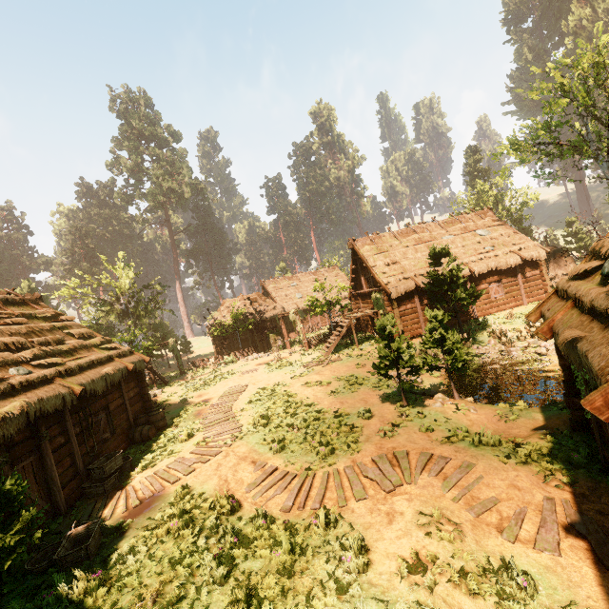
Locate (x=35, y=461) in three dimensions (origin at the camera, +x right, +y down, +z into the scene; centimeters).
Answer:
(-759, 442, 859)

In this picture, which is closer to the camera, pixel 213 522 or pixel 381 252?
pixel 213 522

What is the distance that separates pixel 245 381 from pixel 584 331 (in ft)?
58.0

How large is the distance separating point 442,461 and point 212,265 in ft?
236

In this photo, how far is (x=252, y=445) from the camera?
424 inches

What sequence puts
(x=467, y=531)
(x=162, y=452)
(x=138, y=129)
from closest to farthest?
(x=467, y=531)
(x=162, y=452)
(x=138, y=129)

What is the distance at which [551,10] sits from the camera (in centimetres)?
6750

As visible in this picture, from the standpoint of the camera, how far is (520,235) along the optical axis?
23062 mm

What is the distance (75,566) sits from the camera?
21.4ft

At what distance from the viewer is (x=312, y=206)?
78.9m

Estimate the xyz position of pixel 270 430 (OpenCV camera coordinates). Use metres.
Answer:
(-1.29, 4.83, 11.67)

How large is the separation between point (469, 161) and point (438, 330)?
55.5m

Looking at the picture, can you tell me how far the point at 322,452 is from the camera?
31.4ft

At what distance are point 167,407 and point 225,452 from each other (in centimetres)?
983

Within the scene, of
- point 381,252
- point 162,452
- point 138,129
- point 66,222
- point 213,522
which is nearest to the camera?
point 213,522

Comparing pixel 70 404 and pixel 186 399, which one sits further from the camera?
pixel 186 399

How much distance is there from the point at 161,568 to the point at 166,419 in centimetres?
1120

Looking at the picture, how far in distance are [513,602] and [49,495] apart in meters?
11.4

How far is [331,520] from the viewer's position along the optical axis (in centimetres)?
659

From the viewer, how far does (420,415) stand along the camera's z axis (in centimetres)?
1082

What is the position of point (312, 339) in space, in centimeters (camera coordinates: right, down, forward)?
(70, 301, 2639)

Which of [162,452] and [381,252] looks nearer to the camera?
[162,452]

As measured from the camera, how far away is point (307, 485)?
824 cm
